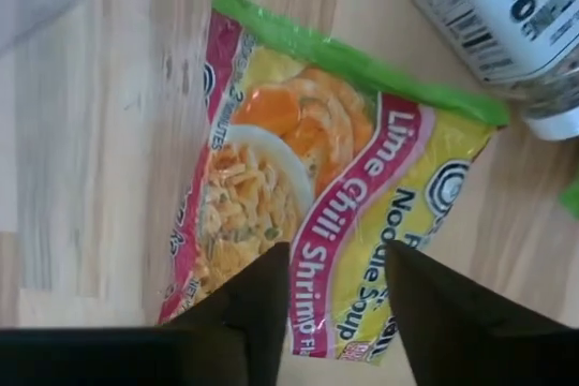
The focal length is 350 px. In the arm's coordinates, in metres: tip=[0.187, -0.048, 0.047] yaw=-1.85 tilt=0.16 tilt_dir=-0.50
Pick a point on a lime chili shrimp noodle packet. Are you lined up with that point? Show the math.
Lime chili shrimp noodle packet: pixel (320, 204)
Where the gripper would land: (334, 230)
Offset right in the picture ≈ -0.006 m
Offset up in the picture ≈ 0.011 m
Picture right, in the arm's axes = (cos(yaw), sin(yaw)) = (cos(-1.85), sin(-1.85)) = (-0.276, -0.961)
Picture up, in the arm's axes = (-sin(yaw), cos(yaw)) = (0.961, -0.276)
Move = offset right × picture right + offset up × picture up = -0.006 × (-0.276, -0.961) + 0.011 × (0.961, -0.276) = (0.012, 0.003) m
New position = tip + move = (0.187, -0.048) + (0.012, 0.003) = (0.199, -0.045) m
Length of the move = √(0.012² + 0.003²) = 0.012 m
Lined up (within 0.02 m)? 0.012 < 0.02, so yes
